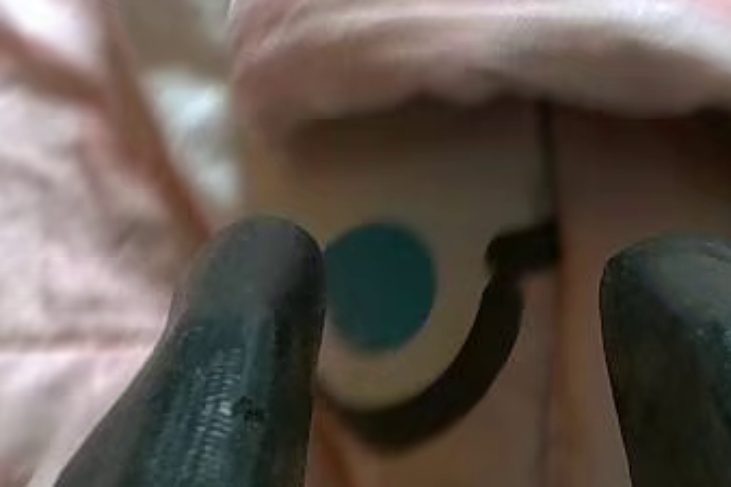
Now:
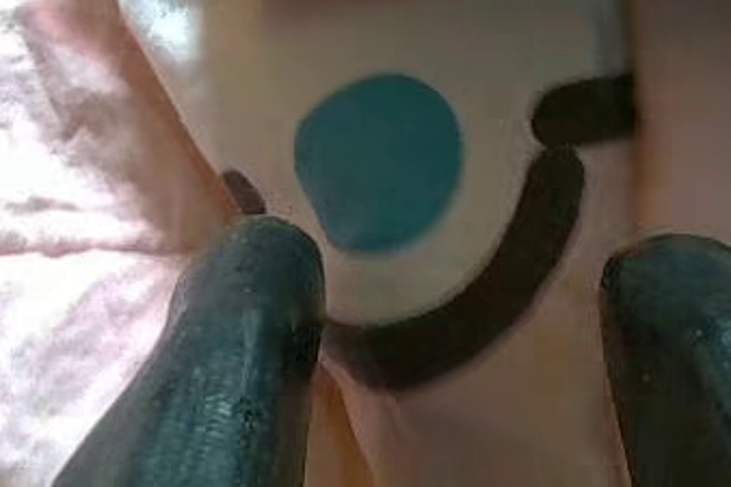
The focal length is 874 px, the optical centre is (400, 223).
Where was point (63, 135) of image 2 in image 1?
[113, 247]
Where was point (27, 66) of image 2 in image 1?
[81, 190]
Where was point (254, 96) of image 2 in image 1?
hidden
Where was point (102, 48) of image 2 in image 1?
[146, 181]
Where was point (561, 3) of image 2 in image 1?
[507, 176]
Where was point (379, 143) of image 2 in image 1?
[376, 273]
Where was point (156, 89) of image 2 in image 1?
[193, 216]
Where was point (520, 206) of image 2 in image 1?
[477, 319]
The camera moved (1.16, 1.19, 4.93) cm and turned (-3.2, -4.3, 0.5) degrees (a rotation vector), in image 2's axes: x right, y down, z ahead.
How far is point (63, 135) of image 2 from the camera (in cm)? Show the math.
In image 1: (113, 247)
Lens distortion: small
With the camera's turn undone = (113, 247) rotated by (3.2, 4.3, -0.5) degrees = (184, 200)
Disparity in x = 184 - 63 = 121 px
Pixels from centre = 184 - 400 = -216 px
Depth = (focal length * move right - pixels from centre * move ahead) / disparity = (874 * 1.16 - (-216) * 4.93) / 121 = (1013.84 - (-1064.88)) / 121 = 2078.72 / 121 = 17.2 cm
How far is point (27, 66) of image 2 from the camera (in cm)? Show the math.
In image 1: (81, 190)
Lens distortion: small
With the camera's turn undone = (81, 190) rotated by (3.2, 4.3, -0.5) degrees = (152, 145)
Disparity in x = 152 - 27 = 125 px
Pixels from centre = 152 - 400 = -248 px
Depth = (focal length * move right - pixels from centre * move ahead) / disparity = (874 * 1.16 - (-248) * 4.93) / 125 = (1013.84 - (-1222.64)) / 125 = 2236.48 / 125 = 17.9 cm
